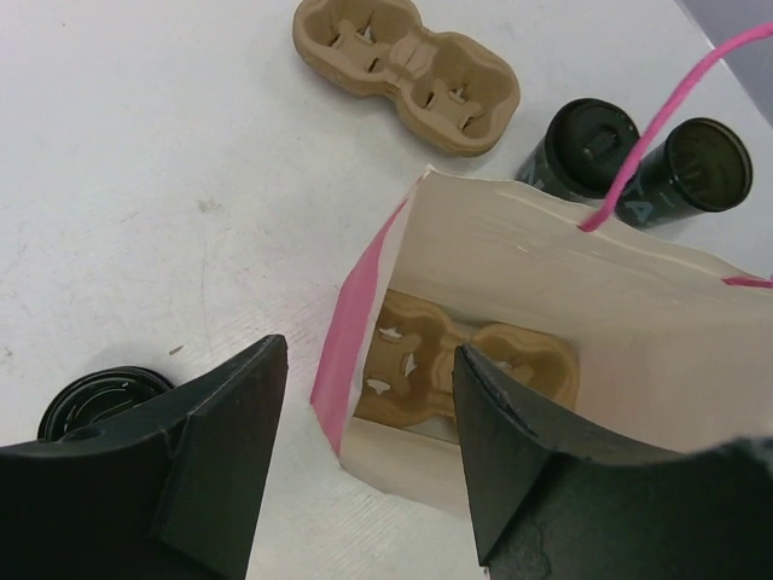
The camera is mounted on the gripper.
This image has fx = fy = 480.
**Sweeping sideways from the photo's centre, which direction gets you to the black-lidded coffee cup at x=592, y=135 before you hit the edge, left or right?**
Right

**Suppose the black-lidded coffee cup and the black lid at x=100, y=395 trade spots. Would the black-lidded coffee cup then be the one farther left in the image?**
Yes

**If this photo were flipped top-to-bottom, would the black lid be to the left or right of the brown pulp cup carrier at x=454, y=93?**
Left

